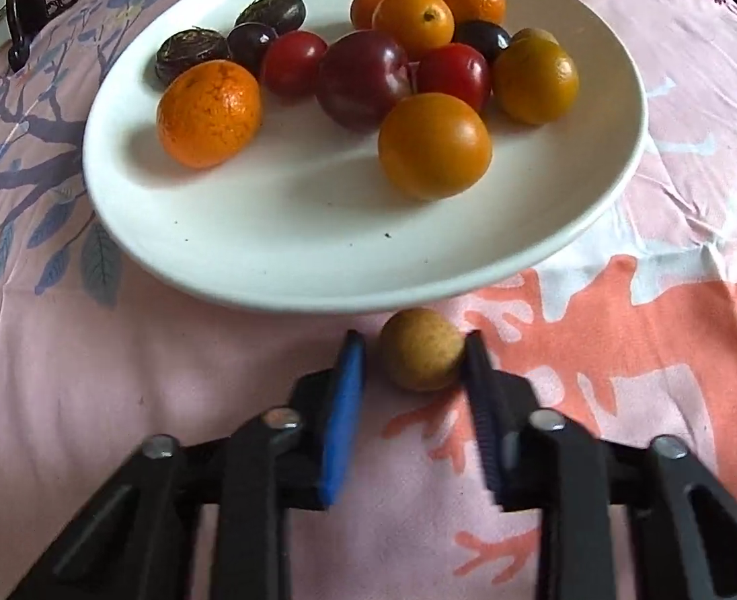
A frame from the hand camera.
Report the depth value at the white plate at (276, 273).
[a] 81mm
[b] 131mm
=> [b] 131mm
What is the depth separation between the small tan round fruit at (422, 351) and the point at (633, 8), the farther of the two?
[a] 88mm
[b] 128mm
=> [a] 88mm
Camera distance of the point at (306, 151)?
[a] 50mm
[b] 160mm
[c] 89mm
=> [b] 160mm
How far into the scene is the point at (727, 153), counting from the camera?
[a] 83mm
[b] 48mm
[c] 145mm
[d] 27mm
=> [c] 145mm
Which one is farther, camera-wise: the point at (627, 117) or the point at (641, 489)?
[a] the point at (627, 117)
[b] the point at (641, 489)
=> [a] the point at (627, 117)
